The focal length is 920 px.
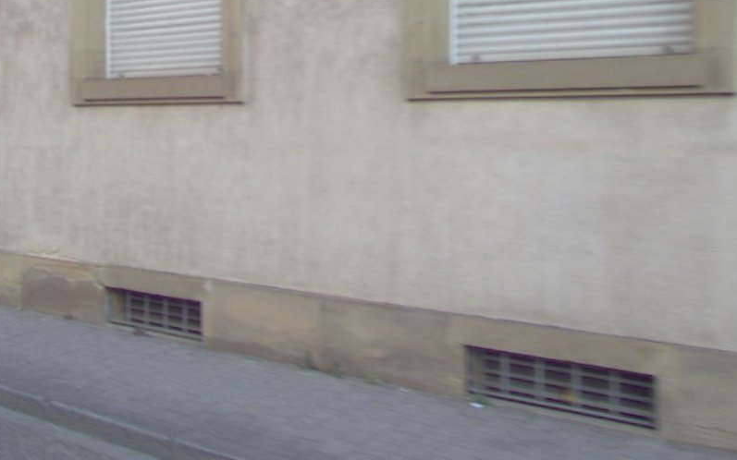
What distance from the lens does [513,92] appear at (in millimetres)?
4861

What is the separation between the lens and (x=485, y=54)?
5.10 meters

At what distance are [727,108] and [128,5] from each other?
4.20 meters

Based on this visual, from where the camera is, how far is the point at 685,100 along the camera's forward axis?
14.6ft

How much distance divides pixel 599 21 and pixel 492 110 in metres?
0.69

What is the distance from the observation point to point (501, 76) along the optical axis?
15.9 ft

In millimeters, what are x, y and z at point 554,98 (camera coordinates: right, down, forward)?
(936, -653, 4759)

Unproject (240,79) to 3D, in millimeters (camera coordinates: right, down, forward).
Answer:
(-811, -928, 5788)

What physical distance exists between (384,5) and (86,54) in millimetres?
2577

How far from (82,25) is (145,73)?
62cm

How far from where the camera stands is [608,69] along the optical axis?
178 inches

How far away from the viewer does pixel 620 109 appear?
4.59 m

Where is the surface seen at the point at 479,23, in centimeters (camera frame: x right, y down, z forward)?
(61, -111, 509)

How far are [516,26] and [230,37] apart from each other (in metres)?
1.86

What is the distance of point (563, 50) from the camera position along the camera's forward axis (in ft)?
16.0

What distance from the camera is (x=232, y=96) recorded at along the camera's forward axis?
19.2ft

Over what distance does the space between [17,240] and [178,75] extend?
7.19ft

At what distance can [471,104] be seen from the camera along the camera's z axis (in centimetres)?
500
